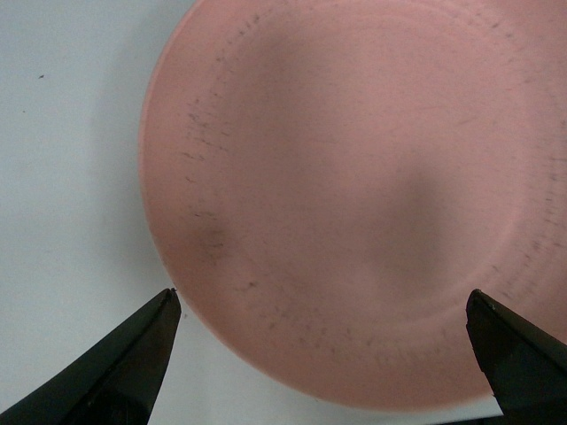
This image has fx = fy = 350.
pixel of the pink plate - (354, 178)
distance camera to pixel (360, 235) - 17.3 cm
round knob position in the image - Can't see any round knob
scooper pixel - Scooper not visible
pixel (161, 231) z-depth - 14.6 cm
